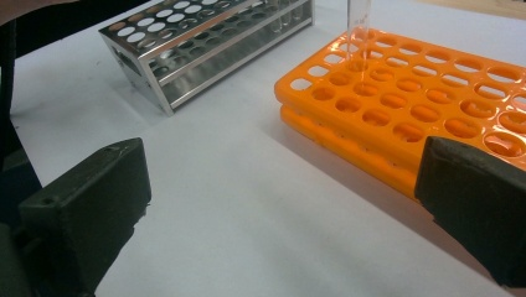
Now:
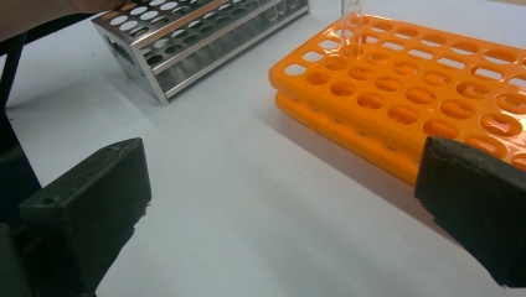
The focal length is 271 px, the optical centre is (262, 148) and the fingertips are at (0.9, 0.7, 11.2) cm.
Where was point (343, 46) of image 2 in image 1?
[348, 61]
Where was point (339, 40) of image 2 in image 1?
[344, 54]
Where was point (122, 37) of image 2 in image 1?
[129, 49]
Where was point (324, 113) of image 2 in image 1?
[329, 128]
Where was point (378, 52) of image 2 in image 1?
[383, 68]
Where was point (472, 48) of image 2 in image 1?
[475, 66]
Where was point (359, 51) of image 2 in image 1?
[363, 66]
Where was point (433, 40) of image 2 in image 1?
[437, 56]
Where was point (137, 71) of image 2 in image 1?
[143, 81]
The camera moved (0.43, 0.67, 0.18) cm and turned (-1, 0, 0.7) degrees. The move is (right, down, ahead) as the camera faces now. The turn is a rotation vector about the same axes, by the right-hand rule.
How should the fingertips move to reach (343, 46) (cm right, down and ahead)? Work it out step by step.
Match in image 1: (348, 61)
Lens distortion: small
With the camera's turn undone = (348, 61) rotated by (1, 0, -0.7) degrees = (347, 55)
Disparity in y = 55 - 46 = 9 px, too small to triangulate
Depth ~ 22.1 cm
Right of the camera = (x - centre x) * depth / focal length = (343 - 262) * 22.1 / 271 = 6.6 cm
Down from the camera = (y - centre y) * depth / focal length = (46 - 148) * 22.1 / 271 = -8.3 cm
Offset = (right, down, depth) - fingertips = (6.6, -8.3, 22.1) - (0.9, 0.7, 11.2) = (5.7, -9.0, 10.9) cm
Between the fingers? no
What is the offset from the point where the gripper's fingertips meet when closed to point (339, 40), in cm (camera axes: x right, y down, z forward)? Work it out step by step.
Match in image 1: (344, 54)
Lens distortion: small
With the camera's turn undone = (344, 54) rotated by (1, 0, -0.7) degrees = (343, 48)
Disparity in y = 48 - 40 = 8 px, too small to triangulate
Depth ~ 23.4 cm
Right of the camera = (x - centre x) * depth / focal length = (339 - 262) * 23.4 / 271 = 6.6 cm
Down from the camera = (y - centre y) * depth / focal length = (40 - 148) * 23.4 / 271 = -9.3 cm
Offset = (right, down, depth) - fingertips = (6.6, -9.3, 23.4) - (0.9, 0.7, 11.2) = (5.7, -10.0, 12.2) cm
Between the fingers? no
